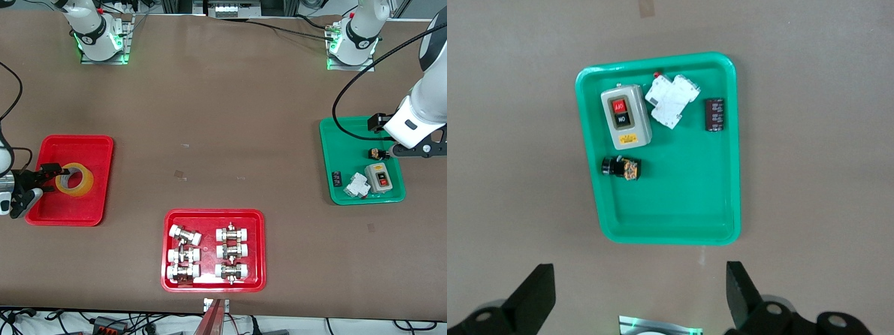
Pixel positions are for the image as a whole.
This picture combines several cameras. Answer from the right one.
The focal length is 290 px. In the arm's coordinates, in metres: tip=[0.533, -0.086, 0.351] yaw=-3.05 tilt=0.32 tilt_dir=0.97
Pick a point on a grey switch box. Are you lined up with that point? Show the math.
Grey switch box: pixel (627, 117)
Spot straight below the gripper: (697, 126)
Offset right in the picture ≈ -0.107 m
Offset up in the picture ≈ 0.023 m
Picture right, in the arm's axes = (cos(yaw), sin(yaw)) = (cos(-3.05), sin(-3.05)) = (-0.996, -0.091)
Picture up, in the arm's axes = (-sin(yaw), cos(yaw)) = (0.091, -0.996)
Move = offset right * picture right + offset up * picture up = -0.107 * (-0.996, -0.091) + 0.023 * (0.091, -0.996) = (0.109, -0.013) m
Goal = tip + move = (0.533, -0.086) + (0.109, -0.013) = (0.642, -0.099) m
Distance to move = sqrt(0.109^2 + (-0.013)^2) = 0.110 m
Lined up (within 0.02 m)? 0.110 >= 0.02, so no
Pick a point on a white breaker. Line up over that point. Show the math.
White breaker: pixel (671, 100)
Spot straight below the gripper: (697, 126)
Offset right in the picture ≈ -0.038 m
Offset up in the picture ≈ 0.048 m
Picture right, in the arm's axes = (cos(yaw), sin(yaw)) = (cos(-3.05), sin(-3.05)) = (-0.996, -0.091)
Picture up, in the arm's axes = (-sin(yaw), cos(yaw)) = (0.091, -0.996)
Move = offset right * picture right + offset up * picture up = -0.038 * (-0.996, -0.091) + 0.048 * (0.091, -0.996) = (0.042, -0.044) m
Goal = tip + move = (0.533, -0.086) + (0.042, -0.044) = (0.575, -0.130) m
Distance to move = sqrt(0.042^2 + (-0.044)^2) = 0.061 m
Lined up already (within 0.02 m)? 0.061 >= 0.02, so no
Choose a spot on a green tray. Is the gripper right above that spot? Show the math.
Green tray: pixel (665, 214)
Spot straight below the gripper: (697, 126)
Offset right in the picture ≈ -0.056 m
Offset up in the picture ≈ -0.176 m
Picture right, in the arm's axes = (cos(yaw), sin(yaw)) = (cos(-3.05), sin(-3.05)) = (-0.996, -0.091)
Picture up, in the arm's axes = (-sin(yaw), cos(yaw)) = (0.091, -0.996)
Move = offset right * picture right + offset up * picture up = -0.056 * (-0.996, -0.091) + (-0.176) * (0.091, -0.996) = (0.040, 0.180) m
Goal = tip + move = (0.533, -0.086) + (0.040, 0.180) = (0.573, 0.094) m
Distance to move = sqrt(0.040^2 + 0.180^2) = 0.184 m
Lined up (within 0.02 m)? 0.184 >= 0.02, so no
